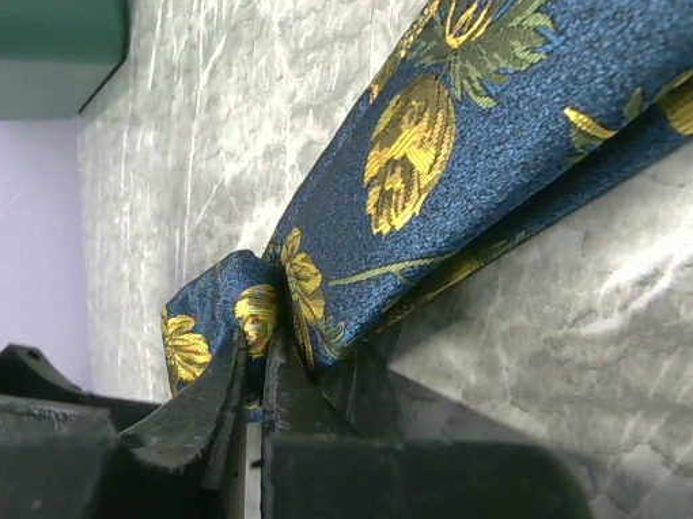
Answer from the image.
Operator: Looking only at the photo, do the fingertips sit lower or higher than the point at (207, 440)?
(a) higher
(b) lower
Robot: a
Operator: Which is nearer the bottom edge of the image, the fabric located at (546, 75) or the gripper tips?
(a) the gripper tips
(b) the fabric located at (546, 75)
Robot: a
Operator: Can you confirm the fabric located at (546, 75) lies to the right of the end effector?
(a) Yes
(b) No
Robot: a
